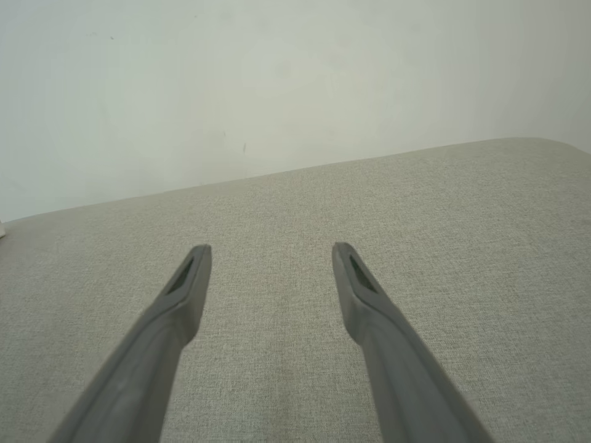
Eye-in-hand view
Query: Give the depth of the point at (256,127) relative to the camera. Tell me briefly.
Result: Looks like 62.4cm.
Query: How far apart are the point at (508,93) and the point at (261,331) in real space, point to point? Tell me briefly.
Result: About 63.8cm apart.
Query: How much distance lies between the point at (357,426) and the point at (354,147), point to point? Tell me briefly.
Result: 55.2cm or so.
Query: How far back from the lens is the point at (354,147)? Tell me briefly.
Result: Estimated at 63.9cm.
